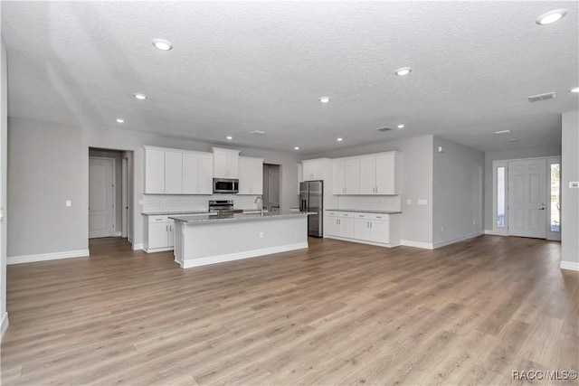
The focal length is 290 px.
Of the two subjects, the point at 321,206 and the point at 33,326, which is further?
the point at 321,206

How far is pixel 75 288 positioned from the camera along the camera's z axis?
3.93 m

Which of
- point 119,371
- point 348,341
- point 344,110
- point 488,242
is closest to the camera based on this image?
point 119,371

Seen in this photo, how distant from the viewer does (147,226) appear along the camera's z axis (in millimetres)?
6355

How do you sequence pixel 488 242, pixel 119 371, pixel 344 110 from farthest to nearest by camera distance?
pixel 488 242 → pixel 344 110 → pixel 119 371

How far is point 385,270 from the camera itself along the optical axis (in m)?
4.93

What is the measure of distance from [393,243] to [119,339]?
20.2ft

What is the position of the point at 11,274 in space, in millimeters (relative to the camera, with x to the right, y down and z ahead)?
(-4363, 1277, 4578)

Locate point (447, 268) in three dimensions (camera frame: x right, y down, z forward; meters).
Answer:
(2.74, 1.32, 5.07)

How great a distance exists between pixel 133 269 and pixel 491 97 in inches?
241

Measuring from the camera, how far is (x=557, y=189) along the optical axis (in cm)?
817

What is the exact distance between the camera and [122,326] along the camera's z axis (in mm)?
2826

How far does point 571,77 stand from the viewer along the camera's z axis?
3385 mm

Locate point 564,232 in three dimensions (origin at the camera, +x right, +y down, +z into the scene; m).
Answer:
(4.73, 0.69, 5.03)

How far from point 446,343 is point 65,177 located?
271 inches

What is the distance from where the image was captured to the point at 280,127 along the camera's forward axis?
20.0 ft

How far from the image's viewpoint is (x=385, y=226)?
710 centimetres

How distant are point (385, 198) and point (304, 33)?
20.0 feet

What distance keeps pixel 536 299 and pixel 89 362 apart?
479cm

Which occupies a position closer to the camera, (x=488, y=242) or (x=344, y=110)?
(x=344, y=110)

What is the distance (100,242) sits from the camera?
7.58 meters

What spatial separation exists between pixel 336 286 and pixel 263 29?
3.28m

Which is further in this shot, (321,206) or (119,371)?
(321,206)
